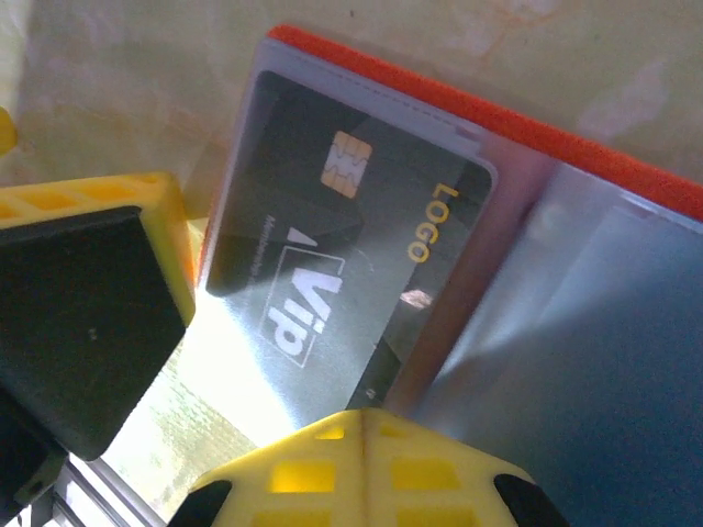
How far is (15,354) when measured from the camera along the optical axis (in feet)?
0.23

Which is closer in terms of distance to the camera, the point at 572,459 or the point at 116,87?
the point at 572,459

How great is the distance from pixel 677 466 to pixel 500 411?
2.8 cm

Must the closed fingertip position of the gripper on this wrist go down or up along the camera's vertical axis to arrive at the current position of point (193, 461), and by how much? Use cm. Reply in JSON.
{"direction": "down", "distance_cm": 3.3}

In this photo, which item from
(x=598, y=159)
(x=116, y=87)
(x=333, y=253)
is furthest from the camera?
(x=116, y=87)

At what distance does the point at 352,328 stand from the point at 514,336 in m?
0.03

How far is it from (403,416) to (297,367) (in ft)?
0.09

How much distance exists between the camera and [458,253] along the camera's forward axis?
2.96 inches

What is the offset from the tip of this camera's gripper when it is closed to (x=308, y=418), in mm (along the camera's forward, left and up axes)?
(11, 13, -1)

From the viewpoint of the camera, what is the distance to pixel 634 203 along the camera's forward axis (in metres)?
0.06

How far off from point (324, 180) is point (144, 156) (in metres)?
0.07

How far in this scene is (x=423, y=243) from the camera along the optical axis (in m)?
0.08

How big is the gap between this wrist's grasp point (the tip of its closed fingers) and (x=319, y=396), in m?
0.01

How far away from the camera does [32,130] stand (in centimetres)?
15.8

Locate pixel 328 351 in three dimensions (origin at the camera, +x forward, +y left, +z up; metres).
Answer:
(0.094, 0.006, -0.019)

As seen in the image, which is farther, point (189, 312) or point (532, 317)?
point (189, 312)

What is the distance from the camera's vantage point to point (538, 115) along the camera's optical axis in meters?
0.07

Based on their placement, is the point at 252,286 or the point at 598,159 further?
the point at 252,286

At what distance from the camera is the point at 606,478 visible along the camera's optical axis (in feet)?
0.25

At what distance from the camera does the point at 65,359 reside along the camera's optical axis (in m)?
0.08

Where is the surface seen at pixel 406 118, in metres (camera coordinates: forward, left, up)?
(0.076, -0.009, 0.026)

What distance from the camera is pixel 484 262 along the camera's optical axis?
74 mm

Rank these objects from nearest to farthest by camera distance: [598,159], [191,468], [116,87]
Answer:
[598,159] < [116,87] < [191,468]

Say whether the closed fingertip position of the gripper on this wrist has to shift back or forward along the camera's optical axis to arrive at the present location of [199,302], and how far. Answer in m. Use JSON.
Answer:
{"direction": "forward", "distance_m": 0.020}

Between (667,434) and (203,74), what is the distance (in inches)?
4.96

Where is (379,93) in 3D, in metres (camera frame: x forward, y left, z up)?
(0.078, -0.005, 0.031)
